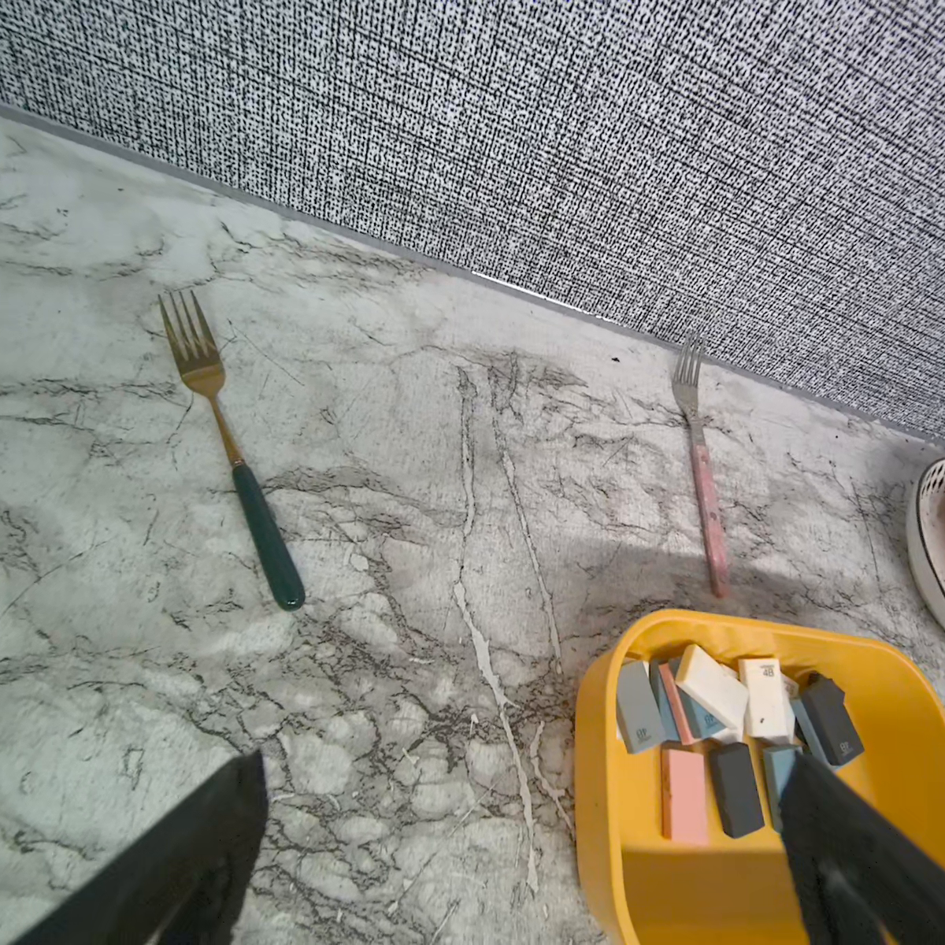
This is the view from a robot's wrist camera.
Using camera axes x right, y up, z backward, what displacement in m would take the gripper's fingertips to the dark grey eraser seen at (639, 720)?
Answer: (0.073, -0.078, -0.206)
